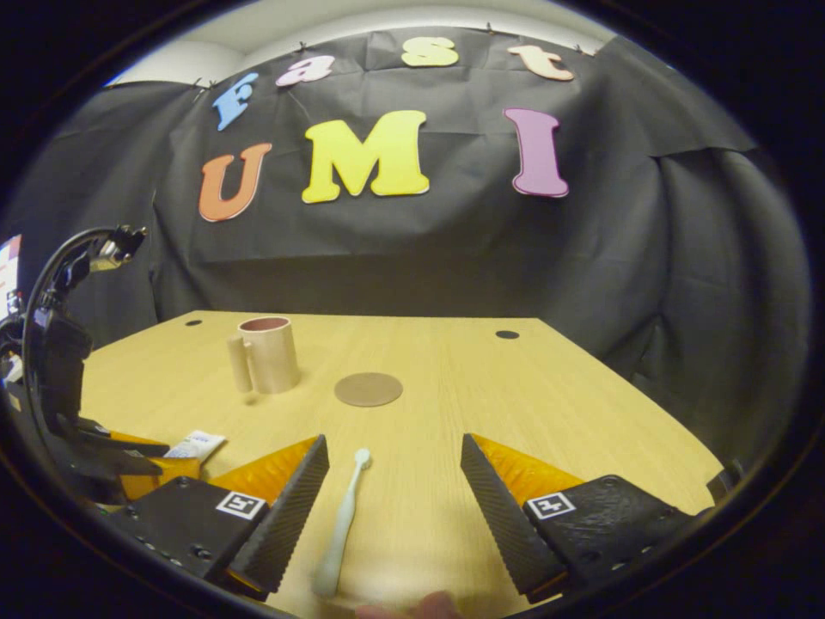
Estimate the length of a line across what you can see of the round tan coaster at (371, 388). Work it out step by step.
True size ≈ 8.9 cm
Opposite edges: (334, 389), (402, 389)
Size in pixels = 402 - 334 = 68 px
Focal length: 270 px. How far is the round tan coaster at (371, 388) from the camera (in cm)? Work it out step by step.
Distance = focal length × true size / size in pixels = 270 × 8.9 / 68 = 35.3 cm
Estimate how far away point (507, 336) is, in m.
0.526
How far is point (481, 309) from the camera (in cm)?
67.2
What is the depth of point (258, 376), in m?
0.315
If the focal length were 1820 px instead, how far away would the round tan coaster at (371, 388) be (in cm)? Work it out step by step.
Distance = focal length × true size / size in pixels = 1820 × 8.9 / 68 = 238.2 cm
